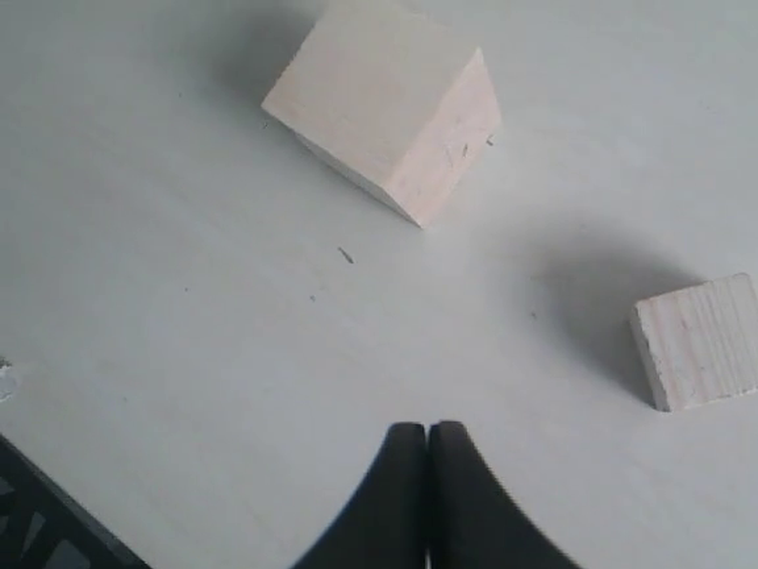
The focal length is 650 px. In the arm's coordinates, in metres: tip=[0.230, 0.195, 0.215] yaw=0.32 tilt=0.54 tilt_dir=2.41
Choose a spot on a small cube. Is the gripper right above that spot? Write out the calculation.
Small cube: at (703, 336)
Where the gripper would land: (537, 399)
Gap right in the image: about 0.075 m
Gap up in the image: about 0.033 m
Image right, in the arm's axes = (cos(yaw), sin(yaw)) = (cos(0.32), sin(0.32)) = (0.949, 0.315)
Image up, in the arm's axes = (-sin(yaw), cos(yaw)) = (-0.315, 0.949)
Move = gap right * image right + gap up * image up = 0.075 * (0.949, 0.315) + 0.033 * (-0.315, 0.949) = (0.061, 0.055) m
Goal = tip + move = (0.230, 0.195) + (0.061, 0.055) = (0.291, 0.250) m
Length of the move = sqrt(0.061^2 + 0.055^2) = 0.082 m
Lined up (within 0.02 m)? 0.082 >= 0.02, so no
